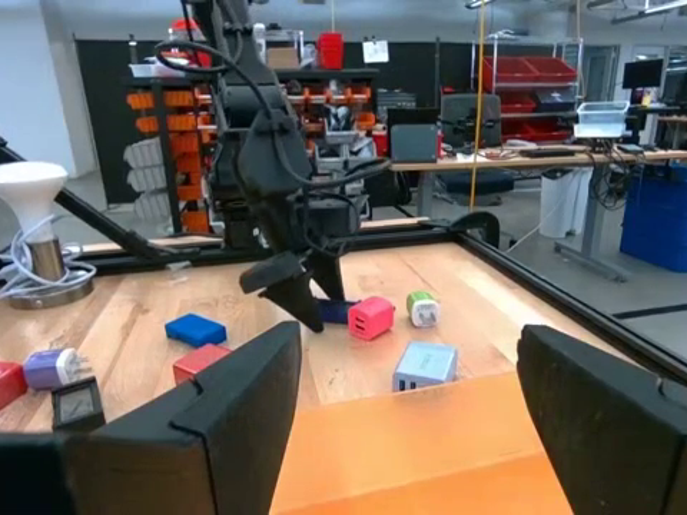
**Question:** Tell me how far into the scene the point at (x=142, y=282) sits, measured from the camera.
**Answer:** About 663 millimeters.

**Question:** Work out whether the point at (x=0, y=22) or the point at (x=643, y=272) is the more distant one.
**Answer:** The point at (x=0, y=22) is farther.

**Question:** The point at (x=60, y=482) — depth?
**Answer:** I'd estimate 37 millimeters.

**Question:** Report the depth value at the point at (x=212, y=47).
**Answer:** Close to 498 millimeters.

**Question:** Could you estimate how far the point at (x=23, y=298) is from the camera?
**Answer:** Its depth is about 591 millimeters.

